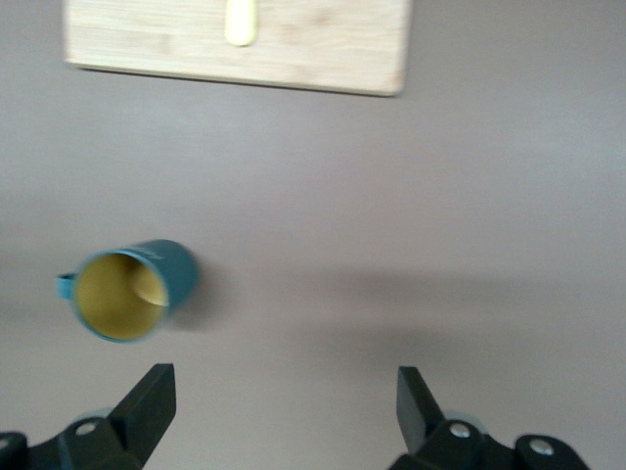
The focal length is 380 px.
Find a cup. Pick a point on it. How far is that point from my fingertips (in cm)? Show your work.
Where the fingertips would meet: pixel (290, 374), depth: about 16.4 cm
Cup: pixel (124, 291), depth: about 38.5 cm
Ahead = object depth - fingertip depth = 38.5 - 16.4 = 22.1 cm
Right of the fingertips: about -18.4 cm
Down from the fingertips: about -0.4 cm
Straight-line distance = sqrt(ahead^2 + right^2 + down^2) = sqrt(22.1^2 + (-18.4)^2 + (-0.4)^2) = 28.8 cm
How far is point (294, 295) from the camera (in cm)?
41.7
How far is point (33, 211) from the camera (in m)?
0.408
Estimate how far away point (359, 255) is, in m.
0.411
